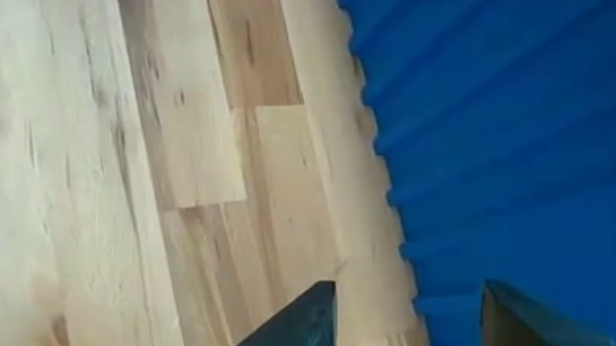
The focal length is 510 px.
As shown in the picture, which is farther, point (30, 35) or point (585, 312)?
point (30, 35)

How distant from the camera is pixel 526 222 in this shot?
0.639 feet

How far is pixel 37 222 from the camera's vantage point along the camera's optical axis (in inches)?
8.96

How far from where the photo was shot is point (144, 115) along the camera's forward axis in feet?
0.85

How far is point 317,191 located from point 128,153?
9.6 centimetres

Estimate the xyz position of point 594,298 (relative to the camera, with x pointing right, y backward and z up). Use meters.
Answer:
(0.101, -0.167, -0.044)

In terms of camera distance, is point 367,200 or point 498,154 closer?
point 498,154

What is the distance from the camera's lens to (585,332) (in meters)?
0.07

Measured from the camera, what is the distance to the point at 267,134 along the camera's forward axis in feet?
0.92

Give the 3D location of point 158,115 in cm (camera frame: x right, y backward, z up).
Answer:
(-7.2, -26.1, 2.7)

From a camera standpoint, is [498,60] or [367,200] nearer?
[498,60]

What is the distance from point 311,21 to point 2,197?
0.608 feet

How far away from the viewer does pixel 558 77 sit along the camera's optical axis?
0.17 metres

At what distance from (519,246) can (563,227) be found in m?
0.03

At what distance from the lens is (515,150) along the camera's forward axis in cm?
19.6

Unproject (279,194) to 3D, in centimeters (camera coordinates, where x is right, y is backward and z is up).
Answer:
(-1.4, -27.4, -1.2)

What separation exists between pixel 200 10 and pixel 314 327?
9.52 inches

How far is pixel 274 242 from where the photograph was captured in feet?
0.87

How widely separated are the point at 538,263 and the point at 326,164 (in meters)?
0.13

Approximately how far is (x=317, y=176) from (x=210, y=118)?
6.4 cm

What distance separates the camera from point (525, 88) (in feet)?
0.62
